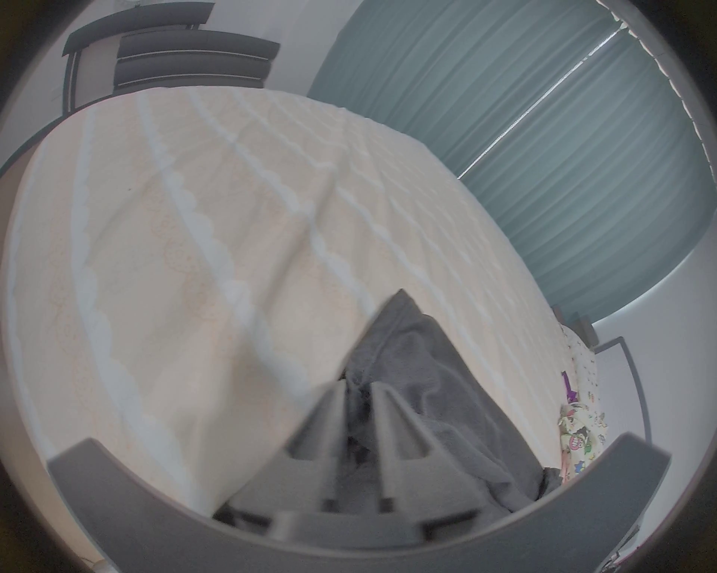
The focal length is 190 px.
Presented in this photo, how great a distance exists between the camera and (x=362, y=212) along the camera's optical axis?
0.198 meters

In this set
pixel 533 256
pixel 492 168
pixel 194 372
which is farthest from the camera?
pixel 533 256

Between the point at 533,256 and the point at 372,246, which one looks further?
the point at 533,256

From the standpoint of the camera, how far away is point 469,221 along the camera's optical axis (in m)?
0.470

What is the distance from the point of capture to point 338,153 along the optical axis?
0.236m

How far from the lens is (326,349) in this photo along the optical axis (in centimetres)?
11.0

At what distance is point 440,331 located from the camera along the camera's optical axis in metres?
0.146

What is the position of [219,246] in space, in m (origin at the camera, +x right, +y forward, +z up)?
(-0.083, 0.101, 0.025)

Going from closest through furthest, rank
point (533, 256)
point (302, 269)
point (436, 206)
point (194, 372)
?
point (194, 372)
point (302, 269)
point (436, 206)
point (533, 256)

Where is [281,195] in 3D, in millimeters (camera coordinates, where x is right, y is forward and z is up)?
(-63, 147, 76)

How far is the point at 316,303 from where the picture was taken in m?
0.122

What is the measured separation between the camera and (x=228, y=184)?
12.4 centimetres

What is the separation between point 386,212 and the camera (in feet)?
0.734

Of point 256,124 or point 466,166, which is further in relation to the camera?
point 466,166

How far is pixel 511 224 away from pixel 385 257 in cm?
151.0

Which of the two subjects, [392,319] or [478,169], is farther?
[478,169]

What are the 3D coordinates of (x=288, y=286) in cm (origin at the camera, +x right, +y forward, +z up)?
(-4.2, 11.6, 0.0)

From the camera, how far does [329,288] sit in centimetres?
13.2

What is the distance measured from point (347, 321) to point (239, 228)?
3.72 inches

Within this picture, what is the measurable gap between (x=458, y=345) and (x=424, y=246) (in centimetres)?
12.4

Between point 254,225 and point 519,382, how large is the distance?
38.5cm

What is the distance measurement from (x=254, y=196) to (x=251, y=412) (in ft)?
0.478

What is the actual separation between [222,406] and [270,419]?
0.075ft
